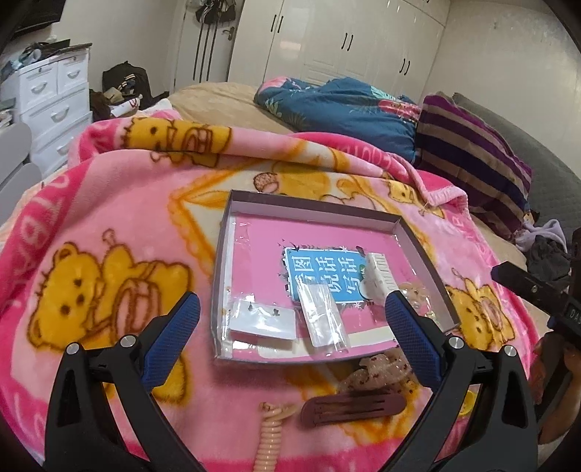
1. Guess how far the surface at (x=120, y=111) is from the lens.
98.2 cm.
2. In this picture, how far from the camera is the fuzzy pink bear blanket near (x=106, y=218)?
24.2 cm.
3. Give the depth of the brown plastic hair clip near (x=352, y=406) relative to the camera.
16.3 cm.
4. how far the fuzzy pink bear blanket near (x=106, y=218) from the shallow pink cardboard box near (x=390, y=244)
45.4 cm.
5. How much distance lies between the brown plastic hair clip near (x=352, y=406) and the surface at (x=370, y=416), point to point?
2.3 cm.
